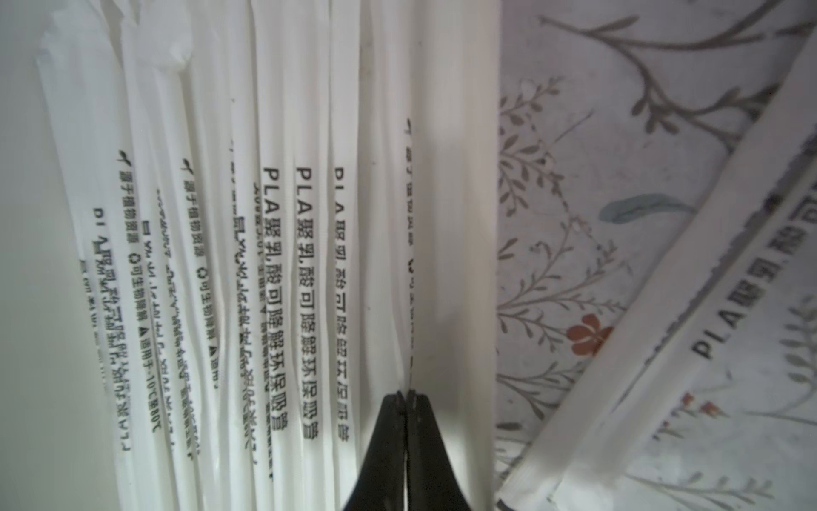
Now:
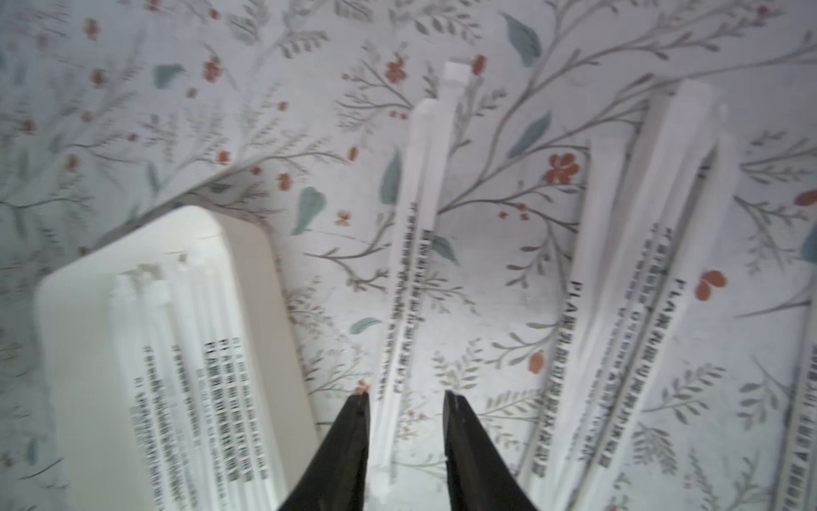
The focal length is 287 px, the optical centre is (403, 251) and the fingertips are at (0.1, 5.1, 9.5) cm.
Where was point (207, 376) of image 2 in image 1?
[255, 235]
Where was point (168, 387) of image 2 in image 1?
[162, 238]
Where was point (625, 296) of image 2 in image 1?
out of view
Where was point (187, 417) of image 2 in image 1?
[199, 303]
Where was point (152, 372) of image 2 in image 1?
[131, 205]
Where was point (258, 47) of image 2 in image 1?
out of view
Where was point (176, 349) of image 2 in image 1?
[188, 168]
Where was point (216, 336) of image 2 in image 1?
[288, 157]
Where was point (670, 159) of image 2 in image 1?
out of view
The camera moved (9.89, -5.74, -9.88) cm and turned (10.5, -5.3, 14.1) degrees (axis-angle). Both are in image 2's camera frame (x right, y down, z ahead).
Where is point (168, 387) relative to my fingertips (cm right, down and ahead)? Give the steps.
Match in image 1: (162, 238)
Lens distortion: small, but non-square pixels can throw off triangulation
Estimated depth ~ 22.8 cm
Right of the camera ~ -18.8 cm
Down from the camera ~ 10.1 cm
From the fingertips = (right, down, depth) - fingertips = (-18.8, 10.1, 22.8) - (0.1, 5.1, 9.5) = (-18.9, 5.0, 13.3) cm
Between the fingers? no
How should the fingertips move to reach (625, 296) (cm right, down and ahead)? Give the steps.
Match in image 1: out of view, so can't triangulate
Estimated depth ~ 13.8 cm
Right of the camera ~ 10.7 cm
Down from the camera ~ 2.0 cm
From the fingertips = (right, down, depth) - fingertips = (10.7, 2.0, 13.8) - (0.1, 5.1, 9.5) = (10.6, -3.1, 4.3) cm
Between the fingers? no
